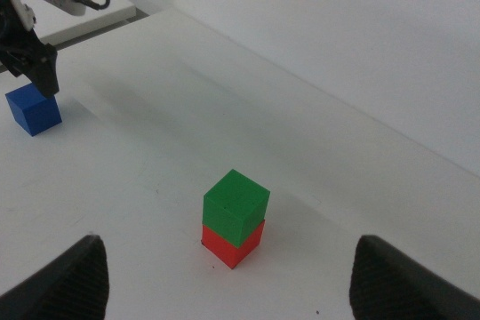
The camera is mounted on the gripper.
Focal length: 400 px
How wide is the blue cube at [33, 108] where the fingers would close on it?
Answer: 7.3 centimetres
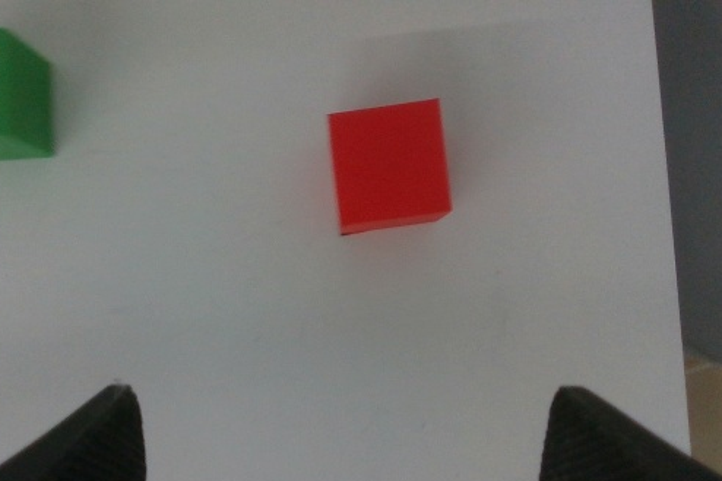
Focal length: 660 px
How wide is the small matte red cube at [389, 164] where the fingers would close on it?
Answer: 5.0 centimetres
